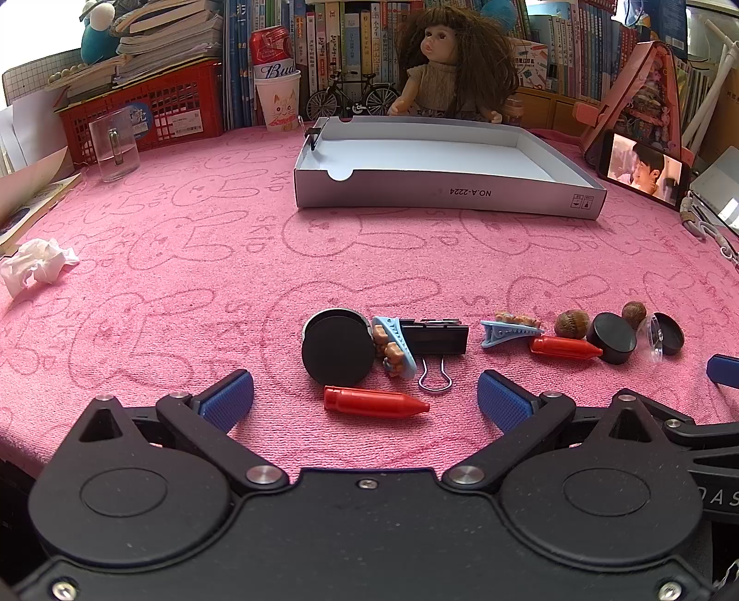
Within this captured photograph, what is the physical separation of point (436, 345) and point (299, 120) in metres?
0.498

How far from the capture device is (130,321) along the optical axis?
7.21 inches

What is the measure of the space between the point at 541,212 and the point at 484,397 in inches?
8.91

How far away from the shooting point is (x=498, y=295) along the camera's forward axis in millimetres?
207

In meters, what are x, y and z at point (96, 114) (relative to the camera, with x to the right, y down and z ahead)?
(-0.543, -0.353, 0.458)

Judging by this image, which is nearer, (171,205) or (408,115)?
(171,205)

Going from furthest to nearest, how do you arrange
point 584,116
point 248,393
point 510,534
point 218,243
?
1. point 584,116
2. point 218,243
3. point 248,393
4. point 510,534

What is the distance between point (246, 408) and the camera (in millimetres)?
137

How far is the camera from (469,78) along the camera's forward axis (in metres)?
0.434

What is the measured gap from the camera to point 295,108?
1.669 ft

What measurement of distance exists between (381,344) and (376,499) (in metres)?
0.104

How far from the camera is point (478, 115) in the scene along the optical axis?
1.544ft

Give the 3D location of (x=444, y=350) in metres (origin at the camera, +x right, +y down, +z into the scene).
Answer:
(0.038, 0.029, 0.167)

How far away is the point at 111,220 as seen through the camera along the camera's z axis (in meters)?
0.295

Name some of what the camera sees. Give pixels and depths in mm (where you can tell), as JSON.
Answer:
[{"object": "black binder clip", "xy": [434, 340], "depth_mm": 165}, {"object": "red crayon", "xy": [375, 401], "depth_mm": 140}, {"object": "doll", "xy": [455, 60], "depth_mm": 429}, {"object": "glass", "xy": [113, 148]}, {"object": "black round lid", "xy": [338, 348], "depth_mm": 156}, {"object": "blue hair clip", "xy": [393, 345], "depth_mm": 151}]

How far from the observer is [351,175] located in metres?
0.269

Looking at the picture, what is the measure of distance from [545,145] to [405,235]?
291 mm

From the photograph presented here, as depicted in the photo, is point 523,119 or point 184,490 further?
point 523,119
